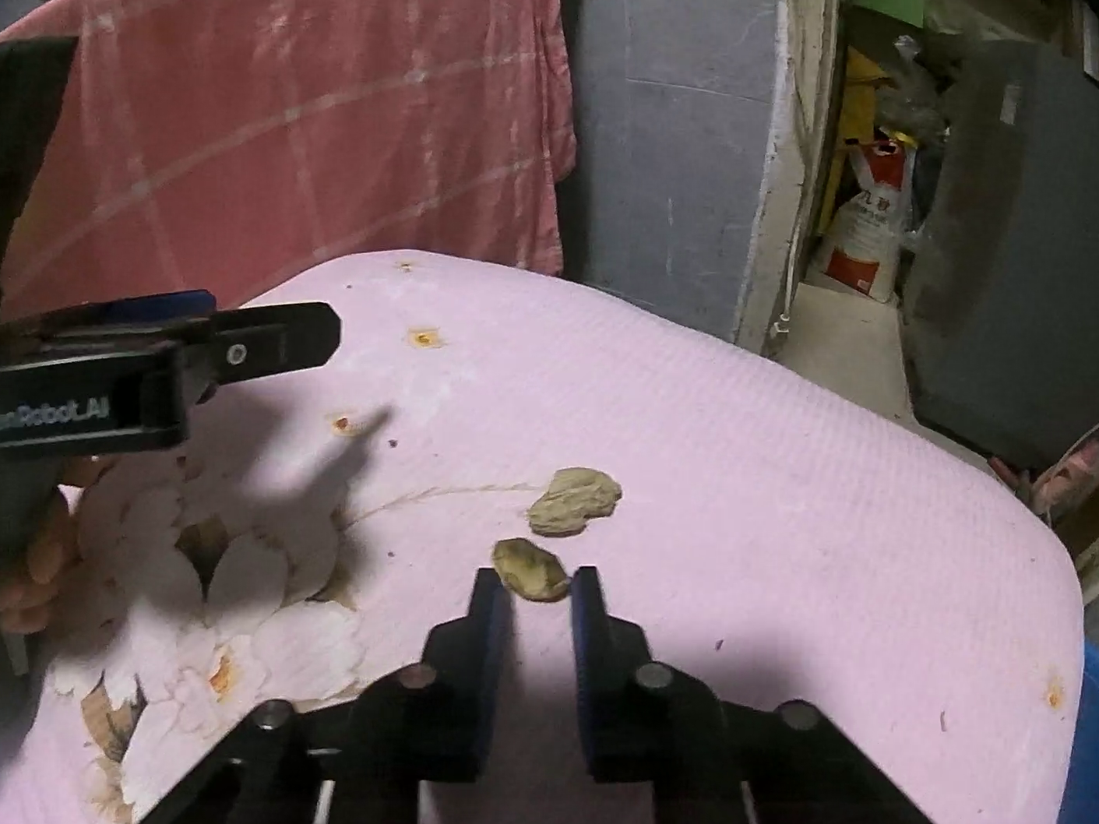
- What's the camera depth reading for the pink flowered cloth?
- 13.1 centimetres
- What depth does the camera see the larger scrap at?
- 13.8 centimetres
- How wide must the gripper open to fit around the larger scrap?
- 1.6 centimetres
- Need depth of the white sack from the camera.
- 96.3 centimetres
